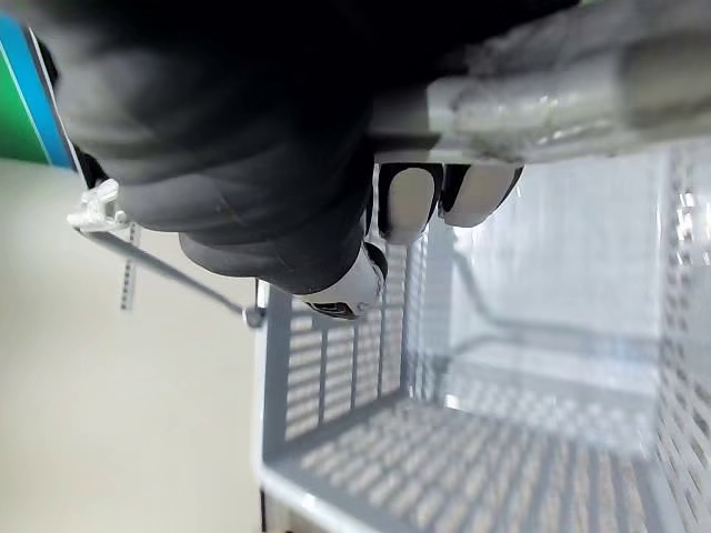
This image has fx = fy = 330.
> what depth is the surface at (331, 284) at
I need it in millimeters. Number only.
83
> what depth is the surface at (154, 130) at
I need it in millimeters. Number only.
46
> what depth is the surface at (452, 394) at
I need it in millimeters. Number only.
319
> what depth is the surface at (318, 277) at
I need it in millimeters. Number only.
77
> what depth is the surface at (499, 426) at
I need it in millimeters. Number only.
287
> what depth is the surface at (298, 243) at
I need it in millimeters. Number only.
68
